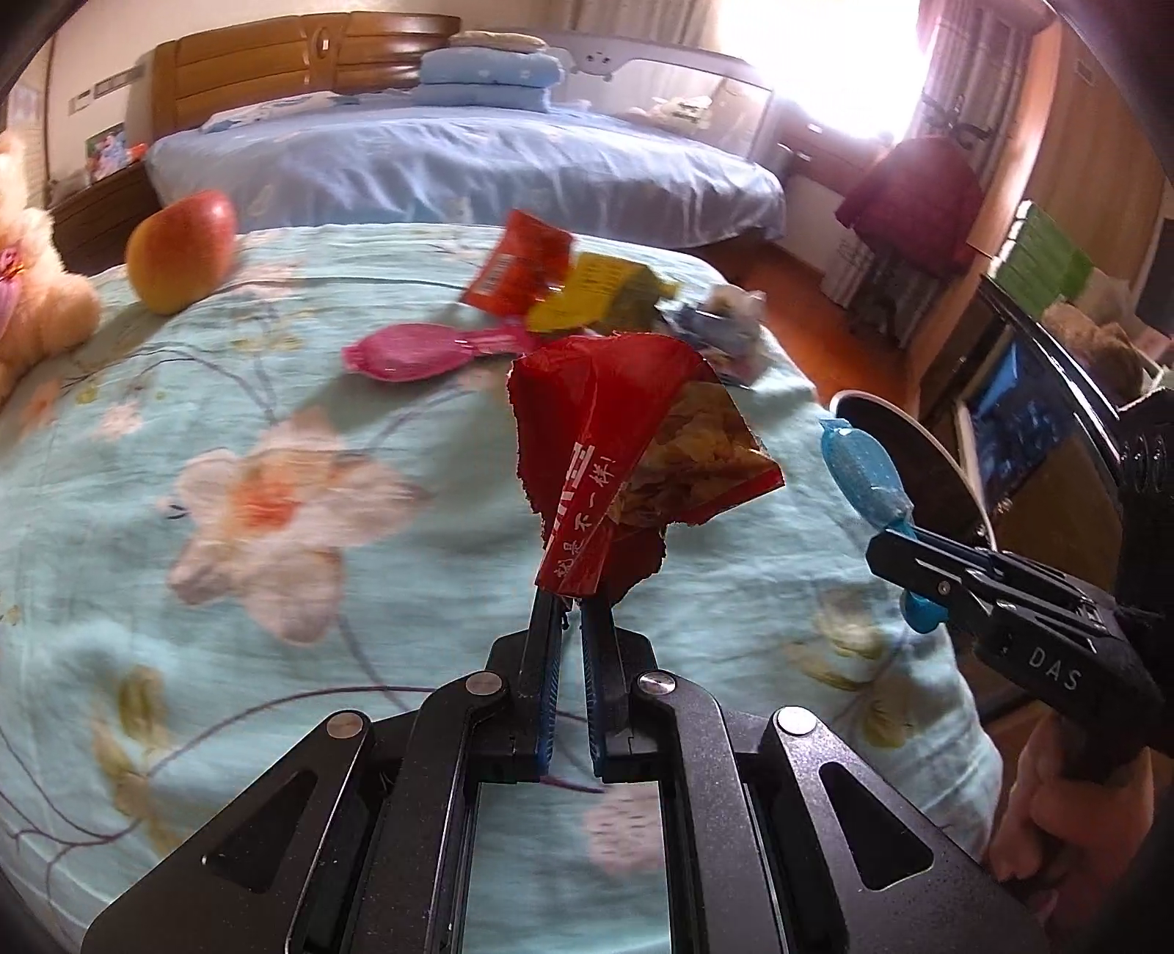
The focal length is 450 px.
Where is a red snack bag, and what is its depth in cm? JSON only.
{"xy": [633, 442], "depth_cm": 8.6}
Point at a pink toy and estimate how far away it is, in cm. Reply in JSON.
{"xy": [401, 352], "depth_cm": 19.0}
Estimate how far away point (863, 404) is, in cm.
32.8
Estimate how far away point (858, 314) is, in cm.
184.1
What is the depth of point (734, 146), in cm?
136.4
